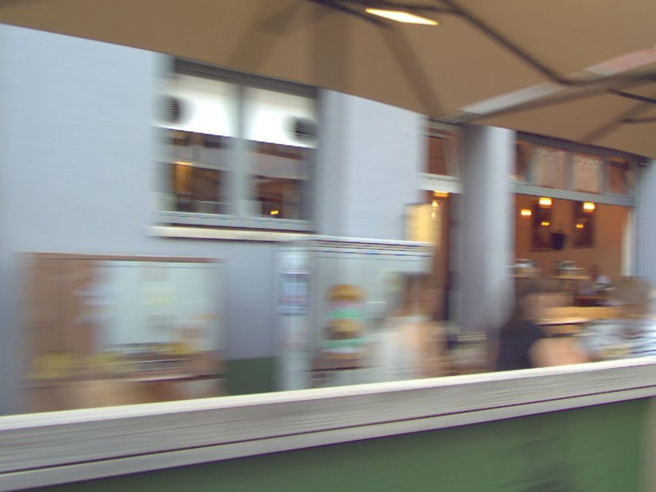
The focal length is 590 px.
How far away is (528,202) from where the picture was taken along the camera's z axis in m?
12.4

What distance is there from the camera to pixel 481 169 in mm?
7235

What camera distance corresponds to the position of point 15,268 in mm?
4581

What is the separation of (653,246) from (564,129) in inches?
177

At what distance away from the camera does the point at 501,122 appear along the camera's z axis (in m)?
5.24

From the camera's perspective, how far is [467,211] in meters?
7.53

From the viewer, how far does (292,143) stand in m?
6.24

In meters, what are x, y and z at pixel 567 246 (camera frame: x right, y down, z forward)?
(4.71, 0.01, 11.40)

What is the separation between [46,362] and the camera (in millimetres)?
4504

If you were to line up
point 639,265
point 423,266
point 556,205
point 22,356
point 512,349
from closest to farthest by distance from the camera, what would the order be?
point 512,349 → point 22,356 → point 423,266 → point 639,265 → point 556,205

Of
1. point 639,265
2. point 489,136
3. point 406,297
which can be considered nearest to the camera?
point 406,297

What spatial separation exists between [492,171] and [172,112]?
3.87m

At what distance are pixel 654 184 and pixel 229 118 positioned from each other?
265 inches

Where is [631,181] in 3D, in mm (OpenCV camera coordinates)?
(4837, -983, 9233)

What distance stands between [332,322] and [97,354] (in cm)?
205

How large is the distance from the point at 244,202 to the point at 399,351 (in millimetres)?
3346

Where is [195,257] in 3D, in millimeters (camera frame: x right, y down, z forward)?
(-1137, 98, 5069)

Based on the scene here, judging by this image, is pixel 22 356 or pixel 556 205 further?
pixel 556 205

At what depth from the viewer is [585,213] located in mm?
11071

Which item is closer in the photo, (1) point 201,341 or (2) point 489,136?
(1) point 201,341

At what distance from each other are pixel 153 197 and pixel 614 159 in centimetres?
857

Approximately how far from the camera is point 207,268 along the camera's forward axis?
5.09m

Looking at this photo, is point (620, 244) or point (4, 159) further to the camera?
point (620, 244)
